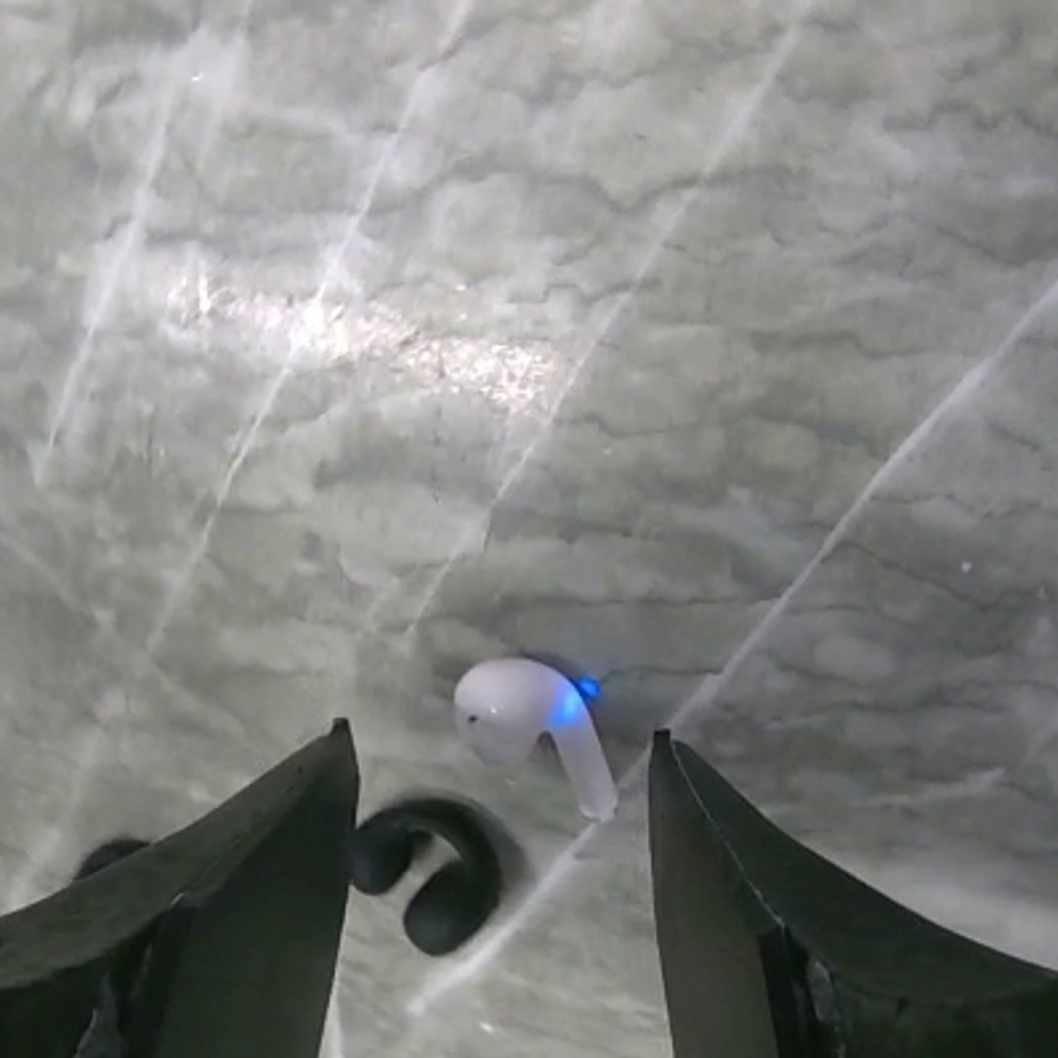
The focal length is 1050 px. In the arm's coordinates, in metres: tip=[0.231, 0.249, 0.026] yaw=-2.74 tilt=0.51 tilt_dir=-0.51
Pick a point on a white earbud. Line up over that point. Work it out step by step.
White earbud: pixel (530, 719)
Spot straight below the gripper: (524, 721)
Error right in the image ~ 0.001 m
Error up in the image ~ 0.001 m
Image right, in the arm's axes = (cos(yaw), sin(yaw)) = (cos(-2.74), sin(-2.74)) = (-0.920, -0.391)
Image up, in the arm's axes = (-sin(yaw), cos(yaw)) = (0.391, -0.920)
Move = error right * image right + error up * image up = 0.001 * (-0.920, -0.391) + 0.001 * (0.391, -0.920) = (-0.001, -0.001) m
Goal = tip + move = (0.231, 0.249) + (-0.001, -0.001) = (0.230, 0.248) m
Distance to move = sqrt((-0.001)**2 + (-0.001)**2) = 0.001 m
Lined up already (within 0.02 m)? 0.001 < 0.02, so yes
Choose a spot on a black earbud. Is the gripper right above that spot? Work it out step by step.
Black earbud: pixel (418, 865)
Spot straight below the gripper: (524, 721)
Error right in the image ~ -0.020 m
Error up in the image ~ -0.035 m
Image right, in the arm's axes = (cos(yaw), sin(yaw)) = (cos(-2.74), sin(-2.74)) = (-0.920, -0.391)
Image up, in the arm's axes = (-sin(yaw), cos(yaw)) = (0.391, -0.920)
Move = error right * image right + error up * image up = -0.020 * (-0.920, -0.391) + (-0.035) * (0.391, -0.920) = (0.005, 0.040) m
Goal = tip + move = (0.231, 0.249) + (0.005, 0.040) = (0.236, 0.289) m
Distance to move = sqrt(0.005**2 + 0.040**2) = 0.040 m
Lined up (within 0.02 m)? 0.040 >= 0.02, so no
